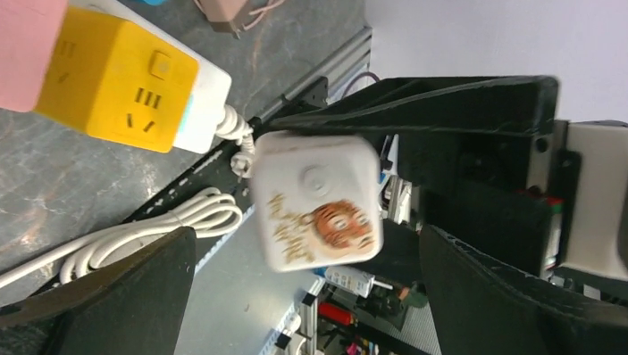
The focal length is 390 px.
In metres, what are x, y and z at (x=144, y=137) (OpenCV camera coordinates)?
(-0.094, -0.022, 0.211)

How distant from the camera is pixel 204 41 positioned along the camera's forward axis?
354 mm

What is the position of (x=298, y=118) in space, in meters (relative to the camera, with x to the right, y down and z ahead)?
(-0.008, -0.030, 0.193)

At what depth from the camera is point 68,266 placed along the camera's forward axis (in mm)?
287

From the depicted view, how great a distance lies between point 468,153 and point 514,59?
0.56 metres

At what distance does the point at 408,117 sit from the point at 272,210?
0.07 m

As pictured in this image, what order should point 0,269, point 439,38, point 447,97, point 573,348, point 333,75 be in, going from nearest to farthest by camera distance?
point 573,348 → point 447,97 → point 0,269 → point 333,75 → point 439,38

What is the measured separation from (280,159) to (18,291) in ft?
0.77

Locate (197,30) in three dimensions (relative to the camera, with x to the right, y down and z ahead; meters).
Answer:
(-0.104, -0.132, 0.344)

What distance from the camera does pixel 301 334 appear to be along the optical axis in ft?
2.99

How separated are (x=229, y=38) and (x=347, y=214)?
0.922 ft

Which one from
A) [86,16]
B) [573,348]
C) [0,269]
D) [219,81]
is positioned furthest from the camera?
[219,81]

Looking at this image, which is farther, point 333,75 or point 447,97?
point 333,75

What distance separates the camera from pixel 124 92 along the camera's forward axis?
19.1 centimetres

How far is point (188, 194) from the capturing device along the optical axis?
40.0 cm

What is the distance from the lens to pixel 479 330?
9.5 cm

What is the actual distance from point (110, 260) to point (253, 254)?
28.9 cm

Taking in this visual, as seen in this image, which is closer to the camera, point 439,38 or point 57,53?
point 57,53

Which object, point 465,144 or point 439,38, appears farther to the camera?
point 439,38

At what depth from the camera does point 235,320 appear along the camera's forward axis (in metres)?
0.59

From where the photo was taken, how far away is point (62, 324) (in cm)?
6.8

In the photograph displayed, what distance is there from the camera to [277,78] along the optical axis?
1.606 ft

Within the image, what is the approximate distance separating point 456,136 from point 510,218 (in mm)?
46
